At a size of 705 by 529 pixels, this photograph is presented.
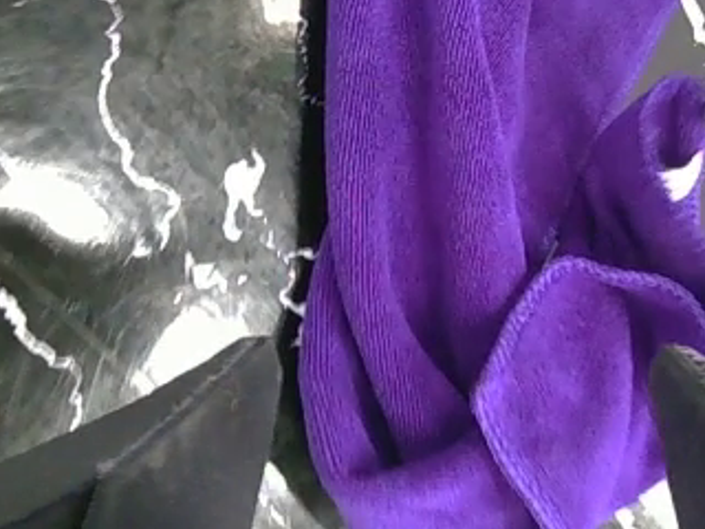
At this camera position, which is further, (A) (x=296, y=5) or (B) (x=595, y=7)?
(B) (x=595, y=7)

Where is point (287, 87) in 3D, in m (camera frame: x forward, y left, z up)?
(0.239, 0.017, 0.048)

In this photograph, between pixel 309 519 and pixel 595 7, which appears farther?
pixel 595 7

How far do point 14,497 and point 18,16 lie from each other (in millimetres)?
153

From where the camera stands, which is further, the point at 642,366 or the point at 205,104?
the point at 642,366

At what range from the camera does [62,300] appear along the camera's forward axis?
0.217 m

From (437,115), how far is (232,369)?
12.3 cm

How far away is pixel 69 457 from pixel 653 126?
19.2 cm

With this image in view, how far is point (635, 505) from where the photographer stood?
0.320 metres

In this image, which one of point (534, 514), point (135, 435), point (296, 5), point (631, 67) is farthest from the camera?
point (631, 67)

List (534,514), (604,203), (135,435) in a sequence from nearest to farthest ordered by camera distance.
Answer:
(135,435)
(534,514)
(604,203)

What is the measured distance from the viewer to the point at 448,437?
0.231 m

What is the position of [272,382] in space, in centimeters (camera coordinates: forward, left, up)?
(14.4, 1.3, -1.9)

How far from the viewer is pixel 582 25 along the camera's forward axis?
279 millimetres

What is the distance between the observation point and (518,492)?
0.710 feet

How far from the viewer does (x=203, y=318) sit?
23.4cm

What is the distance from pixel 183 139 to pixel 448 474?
10.9cm

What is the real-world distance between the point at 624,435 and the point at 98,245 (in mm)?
154

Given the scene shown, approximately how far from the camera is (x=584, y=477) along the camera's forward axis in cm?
23.0

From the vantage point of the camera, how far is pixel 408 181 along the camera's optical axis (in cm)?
23.8

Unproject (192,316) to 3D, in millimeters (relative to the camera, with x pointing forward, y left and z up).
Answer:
(233, 41, -14)

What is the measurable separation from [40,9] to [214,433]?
13.6 centimetres

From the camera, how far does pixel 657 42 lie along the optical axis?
30.3cm
